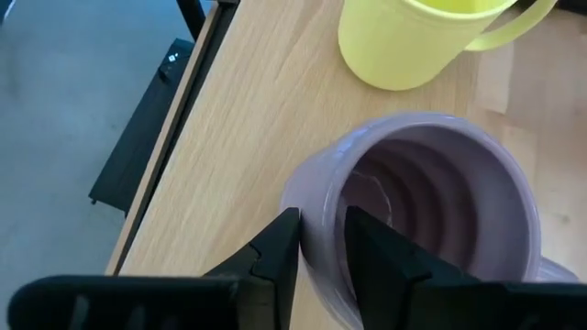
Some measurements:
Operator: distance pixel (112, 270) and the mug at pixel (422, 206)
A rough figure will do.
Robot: 323 mm
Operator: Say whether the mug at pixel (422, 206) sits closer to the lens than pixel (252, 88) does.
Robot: yes
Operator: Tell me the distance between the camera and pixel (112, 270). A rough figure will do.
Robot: 316 mm
